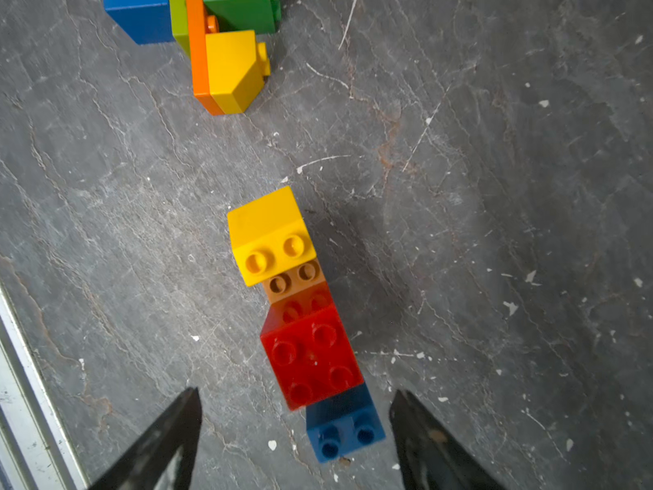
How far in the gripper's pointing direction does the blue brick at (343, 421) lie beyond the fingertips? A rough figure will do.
1 cm
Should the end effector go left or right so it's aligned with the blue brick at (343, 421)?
right
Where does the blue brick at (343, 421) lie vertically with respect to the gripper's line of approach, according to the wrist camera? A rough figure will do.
2 cm down
